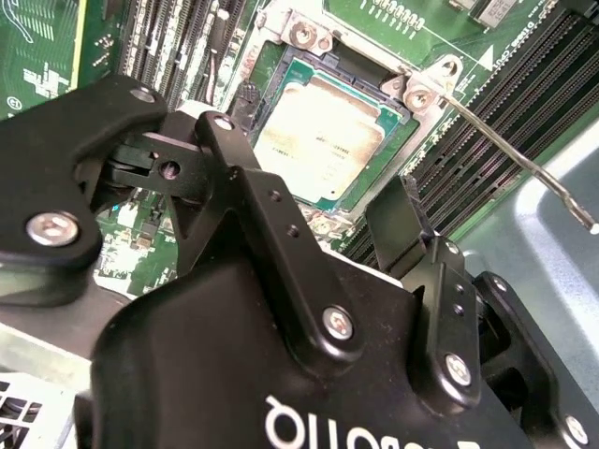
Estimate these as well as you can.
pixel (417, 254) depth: 12.1 centimeters
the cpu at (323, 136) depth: 13.9 centimeters
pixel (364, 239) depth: 18.3 centimeters
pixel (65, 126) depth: 7.7 centimeters
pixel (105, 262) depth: 20.2 centimeters
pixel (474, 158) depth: 15.0 centimeters
